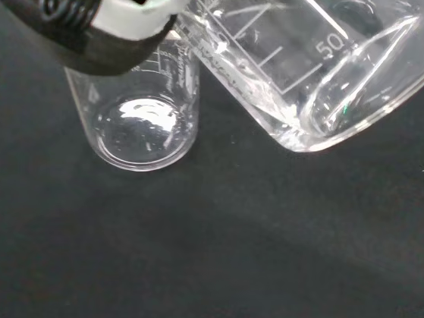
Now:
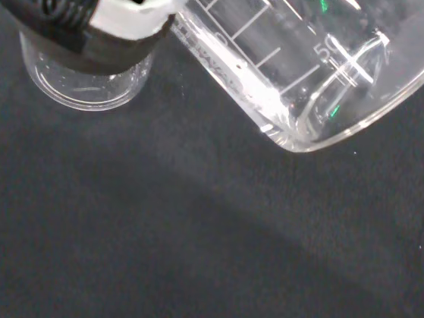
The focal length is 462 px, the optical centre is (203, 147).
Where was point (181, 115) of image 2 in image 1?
[233, 161]
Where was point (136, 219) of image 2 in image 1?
[201, 265]
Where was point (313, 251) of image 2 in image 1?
[396, 278]
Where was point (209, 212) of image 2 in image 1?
[275, 250]
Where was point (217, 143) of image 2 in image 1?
[273, 182]
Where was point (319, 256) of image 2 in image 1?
[404, 283]
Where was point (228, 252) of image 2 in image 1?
[301, 288]
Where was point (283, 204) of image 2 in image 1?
[353, 233]
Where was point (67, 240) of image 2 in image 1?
[137, 293]
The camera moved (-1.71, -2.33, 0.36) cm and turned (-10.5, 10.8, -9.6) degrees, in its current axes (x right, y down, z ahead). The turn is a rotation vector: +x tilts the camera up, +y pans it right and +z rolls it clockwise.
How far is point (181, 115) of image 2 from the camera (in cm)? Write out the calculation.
In image 1: (233, 161)
Lens distortion: small
Without the rotation = (233, 161) rotated by (10.5, -10.8, 9.6) degrees = (150, 73)
Disparity in y = 73 - 115 = -42 px
Pixels from centre = 73 - 147 = -74 px
Depth = (focal length * move down - pixels from centre * move ahead) / disparity = (462 * (-2.33) - (-74) * 0.36) / (-42) = (-1076.46 - (-26.64)) / (-42) = -1049.82 / (-42) = 25.0 cm
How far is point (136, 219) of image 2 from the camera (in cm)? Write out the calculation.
In image 1: (201, 265)
Lens distortion: small
Without the rotation = (201, 265) rotated by (10.5, -10.8, 9.6) degrees = (102, 170)
Disparity in y = 170 - 219 = -49 px
Pixels from centre = 170 - 147 = 23 px
Depth = (focal length * move down - pixels from centre * move ahead) / disparity = (462 * (-2.33) - 23 * 0.36) / (-49) = (-1076.46 - 8.28) / (-49) = -1084.74 / (-49) = 22.1 cm
